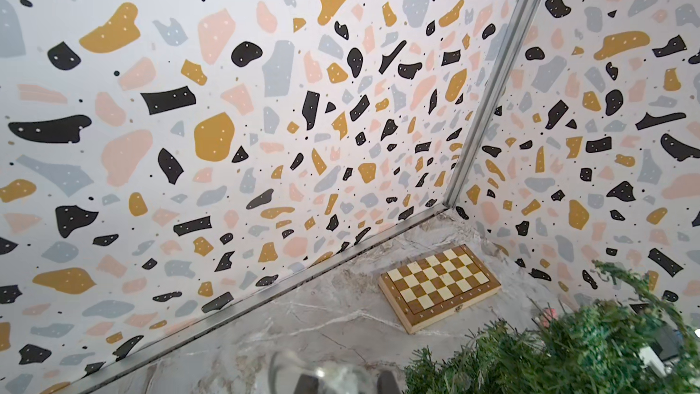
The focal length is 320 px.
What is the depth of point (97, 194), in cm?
36.4
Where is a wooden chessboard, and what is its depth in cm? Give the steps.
Pixel: (443, 282)
Edges: (426, 257), (453, 313)
Apparent span = √((453 - 426)² + (313 - 257)²) = 62 px
Real span ≈ 12.3 cm
Distance from the camera = focal length × real span / apparent span = 320 × 12.3 / 62 = 63.5 cm
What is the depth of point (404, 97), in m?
0.620
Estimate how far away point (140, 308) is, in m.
0.491
